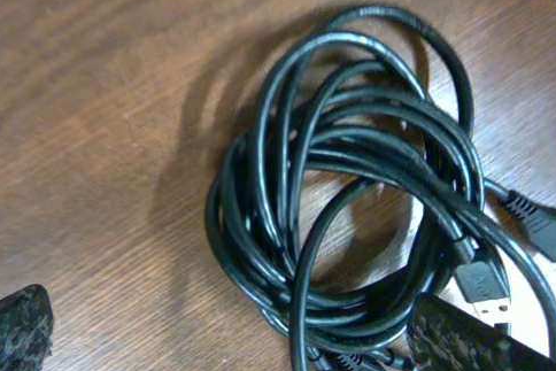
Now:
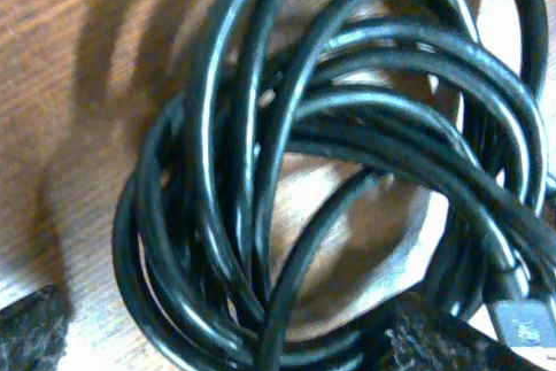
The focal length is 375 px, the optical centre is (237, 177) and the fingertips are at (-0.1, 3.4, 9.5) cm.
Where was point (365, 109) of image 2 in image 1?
[355, 139]
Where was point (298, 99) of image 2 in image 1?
[311, 133]
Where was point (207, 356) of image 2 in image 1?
[262, 289]
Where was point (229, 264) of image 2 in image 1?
[274, 231]
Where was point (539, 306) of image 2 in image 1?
[483, 266]
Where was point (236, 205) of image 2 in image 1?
[277, 196]
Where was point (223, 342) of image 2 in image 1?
[271, 279]
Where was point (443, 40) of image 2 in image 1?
[403, 97]
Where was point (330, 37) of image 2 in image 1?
[329, 96]
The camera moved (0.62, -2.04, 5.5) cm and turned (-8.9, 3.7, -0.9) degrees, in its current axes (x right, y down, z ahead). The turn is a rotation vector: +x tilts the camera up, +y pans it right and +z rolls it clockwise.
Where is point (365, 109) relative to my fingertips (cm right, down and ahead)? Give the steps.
In image 1: (355, 139)
Lens distortion: small
With the camera's turn undone = (355, 139) rotated by (8.9, -3.7, 0.9) degrees = (333, 82)
Parallax in x = 333 − 365 = -32 px
Pixels from centre = 333 − 237 = 96 px
Depth = (focal length × move right − pixels from centre × move ahead) ÷ parallax = (375 × 0.62 − 96 × 5.5) ÷ (-32) = (232.5 − 528) ÷ (-32) = -295.5 ÷ (-32) = 9.2 cm
Right of the camera = (x − centre x) × depth ÷ focal length = (365 − 237) × 9.2 ÷ 375 = 3.1 cm
Down from the camera = (y − centre y) × depth ÷ focal length = (109 − 177) × 9.2 ÷ 375 = -1.7 cm
Offset = (right, down, depth) − fingertips = (3.1, -1.7, 9.2) − (-0.1, 3.4, 9.5) = (3.2, -5.1, -0.3) cm
Between the fingers? no
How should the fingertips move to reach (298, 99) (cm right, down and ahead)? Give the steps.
In image 1: (311, 133)
Lens distortion: small
With the camera's turn undone = (311, 133) rotated by (8.9, -3.7, 0.9) degrees = (289, 74)
Parallax in y = 74 − 99 = -25 px
Pixels from centre = 74 − 177 = -103 px
Depth = (focal length × move down − pixels from centre × move ahead) ÷ parallax = (375 × (-2.04) − (-103) × 5.5) ÷ (-25) = (-765 − (-566.5)) ÷ (-25) = -198.5 ÷ (-25) = 7.9 cm
Right of the camera = (x − centre x) × depth ÷ focal length = (298 − 237) × 7.9 ÷ 375 = 1.3 cm
Down from the camera = (y − centre y) × depth ÷ focal length = (99 − 177) × 7.9 ÷ 375 = -1.6 cm
Offset = (right, down, depth) − fingertips = (1.3, -1.6, 7.9) − (-0.1, 3.4, 9.5) = (1.4, -5.0, -1.6) cm
Between the fingers? no
